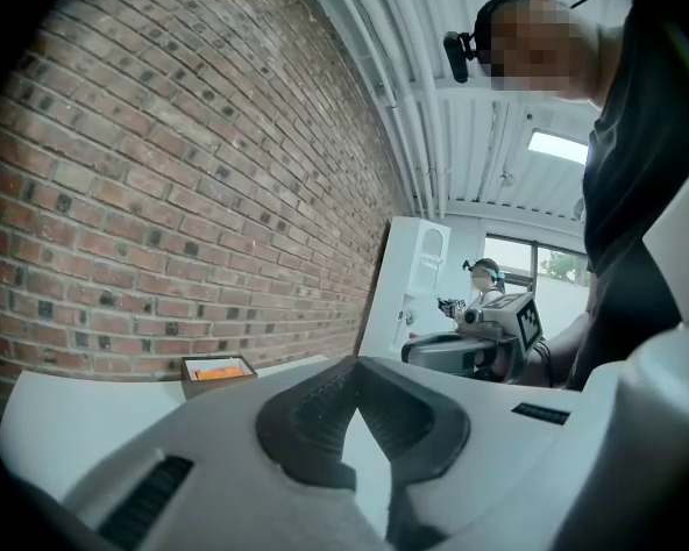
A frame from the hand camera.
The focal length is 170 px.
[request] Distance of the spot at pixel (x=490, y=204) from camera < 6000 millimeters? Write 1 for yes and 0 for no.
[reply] 1
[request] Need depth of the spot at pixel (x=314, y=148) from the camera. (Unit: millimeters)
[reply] 694 millimeters
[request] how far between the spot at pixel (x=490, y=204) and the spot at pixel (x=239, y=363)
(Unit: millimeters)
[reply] 3553 millimeters
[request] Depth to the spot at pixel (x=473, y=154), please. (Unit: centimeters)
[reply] 150.9 centimeters
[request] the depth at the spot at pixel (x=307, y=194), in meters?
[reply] 0.736 meters
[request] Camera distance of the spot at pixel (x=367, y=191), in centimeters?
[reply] 118.8 centimeters
